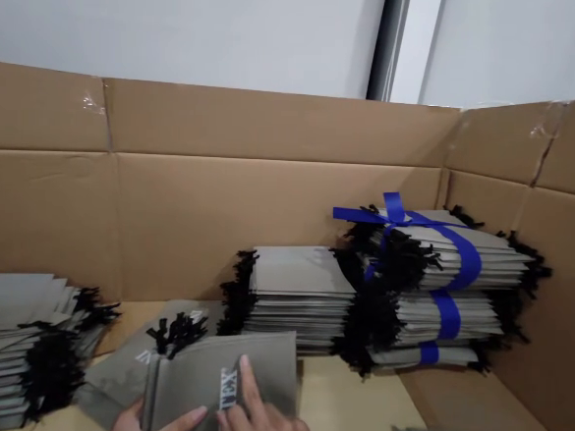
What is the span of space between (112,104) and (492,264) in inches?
29.10

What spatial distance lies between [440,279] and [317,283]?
21.4 centimetres

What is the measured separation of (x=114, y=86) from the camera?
21.35 inches

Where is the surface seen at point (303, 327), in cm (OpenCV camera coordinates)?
(2.9, 25.5, 56.0)

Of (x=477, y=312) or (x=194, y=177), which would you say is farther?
(x=194, y=177)

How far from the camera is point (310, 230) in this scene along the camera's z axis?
0.72 metres

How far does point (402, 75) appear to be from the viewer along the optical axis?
688 millimetres

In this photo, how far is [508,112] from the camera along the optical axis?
0.52 metres

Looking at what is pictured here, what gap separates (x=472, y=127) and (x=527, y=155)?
173 millimetres

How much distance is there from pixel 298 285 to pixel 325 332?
0.12m

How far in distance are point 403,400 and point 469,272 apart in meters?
0.30

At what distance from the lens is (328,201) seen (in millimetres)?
707

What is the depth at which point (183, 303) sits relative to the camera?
0.76 m

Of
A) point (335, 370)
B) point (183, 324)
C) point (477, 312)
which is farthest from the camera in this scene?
point (335, 370)

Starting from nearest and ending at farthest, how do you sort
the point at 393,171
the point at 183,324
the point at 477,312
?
the point at 183,324, the point at 477,312, the point at 393,171

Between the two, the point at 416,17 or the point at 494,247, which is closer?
the point at 494,247

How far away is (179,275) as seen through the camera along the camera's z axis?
2.402ft

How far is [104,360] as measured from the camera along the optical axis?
57.6cm

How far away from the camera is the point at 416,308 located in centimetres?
49.7

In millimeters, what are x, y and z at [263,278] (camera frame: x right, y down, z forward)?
(-43, 155, 596)

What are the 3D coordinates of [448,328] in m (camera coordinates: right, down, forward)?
(0.256, 0.238, 0.502)

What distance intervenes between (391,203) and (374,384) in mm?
420

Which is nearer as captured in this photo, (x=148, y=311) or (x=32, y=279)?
(x=32, y=279)
